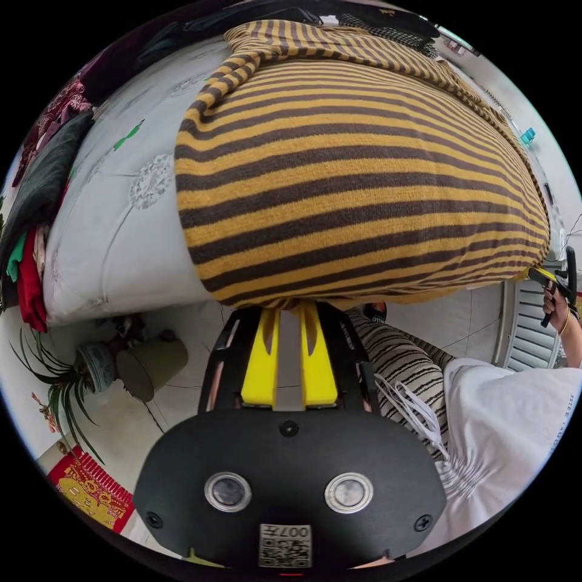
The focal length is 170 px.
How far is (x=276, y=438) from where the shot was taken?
0.04 metres

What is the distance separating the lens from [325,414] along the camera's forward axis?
0.160ft

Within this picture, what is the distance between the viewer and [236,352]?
7.6 centimetres

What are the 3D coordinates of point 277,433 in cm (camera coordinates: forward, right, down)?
(4.3, -0.5, 4.3)

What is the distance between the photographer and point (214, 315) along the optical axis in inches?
37.68

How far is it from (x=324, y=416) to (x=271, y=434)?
19 millimetres

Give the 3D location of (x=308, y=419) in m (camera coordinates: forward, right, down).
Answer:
(0.047, 0.005, 0.040)

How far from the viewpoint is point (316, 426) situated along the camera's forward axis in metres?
0.04

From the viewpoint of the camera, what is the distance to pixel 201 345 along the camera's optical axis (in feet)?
3.28

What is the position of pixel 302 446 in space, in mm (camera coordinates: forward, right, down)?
(39, 2, 45)

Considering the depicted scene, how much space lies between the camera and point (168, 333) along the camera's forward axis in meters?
0.98

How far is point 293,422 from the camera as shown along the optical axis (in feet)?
0.15

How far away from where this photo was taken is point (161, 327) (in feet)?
3.22
